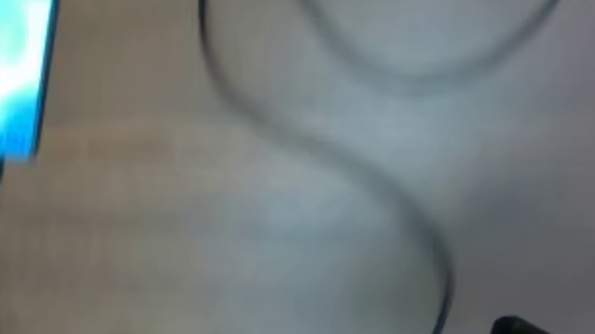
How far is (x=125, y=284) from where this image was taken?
48.4cm

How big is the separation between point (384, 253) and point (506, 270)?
7.7 centimetres

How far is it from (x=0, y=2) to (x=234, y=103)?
224 millimetres

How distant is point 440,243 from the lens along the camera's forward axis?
454mm

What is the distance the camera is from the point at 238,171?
18.65 inches

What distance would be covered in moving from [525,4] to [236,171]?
22.9cm

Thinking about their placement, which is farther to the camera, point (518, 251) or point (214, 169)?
point (214, 169)

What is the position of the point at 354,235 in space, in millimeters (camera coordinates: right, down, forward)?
(38, 47, 462)

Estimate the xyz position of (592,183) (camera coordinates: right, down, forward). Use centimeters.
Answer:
(18.3, 0.9, 44.3)

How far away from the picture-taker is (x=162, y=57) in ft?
1.586

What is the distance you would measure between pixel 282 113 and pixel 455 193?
12.9 cm

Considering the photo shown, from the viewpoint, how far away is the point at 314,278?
18.31 inches

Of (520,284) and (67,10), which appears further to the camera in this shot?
(67,10)

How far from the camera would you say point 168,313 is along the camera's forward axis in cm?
47.9

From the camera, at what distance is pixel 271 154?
47.1 centimetres

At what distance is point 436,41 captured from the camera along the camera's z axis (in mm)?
457

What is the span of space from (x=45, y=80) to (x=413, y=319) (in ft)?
1.095

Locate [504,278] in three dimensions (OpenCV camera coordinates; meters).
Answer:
(0.131, 0.071, 0.448)

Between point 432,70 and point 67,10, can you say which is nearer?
point 432,70

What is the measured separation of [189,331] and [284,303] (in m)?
0.076

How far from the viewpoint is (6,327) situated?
498 mm
